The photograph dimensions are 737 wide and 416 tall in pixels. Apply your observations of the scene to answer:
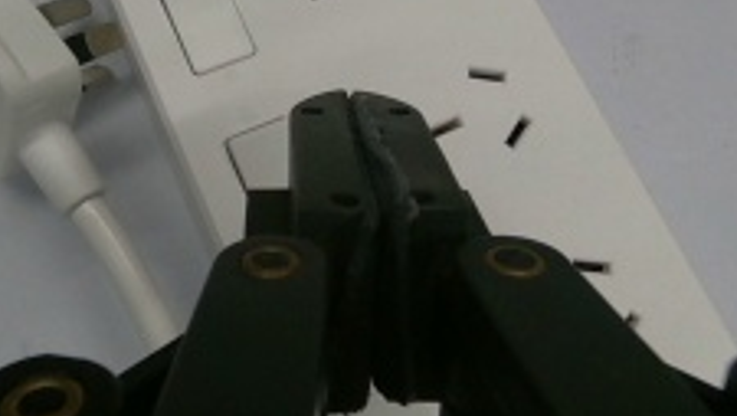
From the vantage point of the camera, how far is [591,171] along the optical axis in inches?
6.00

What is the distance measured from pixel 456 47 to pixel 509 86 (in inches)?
0.55

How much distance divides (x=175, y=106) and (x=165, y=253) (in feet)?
0.116

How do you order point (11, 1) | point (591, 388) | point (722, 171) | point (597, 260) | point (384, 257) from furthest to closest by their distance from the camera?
point (722, 171), point (597, 260), point (11, 1), point (384, 257), point (591, 388)

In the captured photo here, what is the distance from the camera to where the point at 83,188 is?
0.132m

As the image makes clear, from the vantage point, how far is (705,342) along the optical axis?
0.149 meters

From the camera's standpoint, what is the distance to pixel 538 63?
0.156 meters

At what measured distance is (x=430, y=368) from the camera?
0.082 metres

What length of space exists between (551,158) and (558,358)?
0.093 metres

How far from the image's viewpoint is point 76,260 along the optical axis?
15.0cm

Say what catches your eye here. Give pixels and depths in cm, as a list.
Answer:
- power strip (378,63): 14.8 cm
- rocker switch (263,152): 13.8 cm

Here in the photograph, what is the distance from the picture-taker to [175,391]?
0.186ft

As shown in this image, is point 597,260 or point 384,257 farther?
point 597,260

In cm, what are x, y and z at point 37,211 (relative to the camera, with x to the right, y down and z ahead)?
(-7.3, 0.1, 15.0)

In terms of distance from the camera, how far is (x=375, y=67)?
0.484ft

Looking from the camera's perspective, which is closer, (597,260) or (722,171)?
(597,260)

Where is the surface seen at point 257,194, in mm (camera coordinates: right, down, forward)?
(-14, -2, 88)

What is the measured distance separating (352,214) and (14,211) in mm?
103
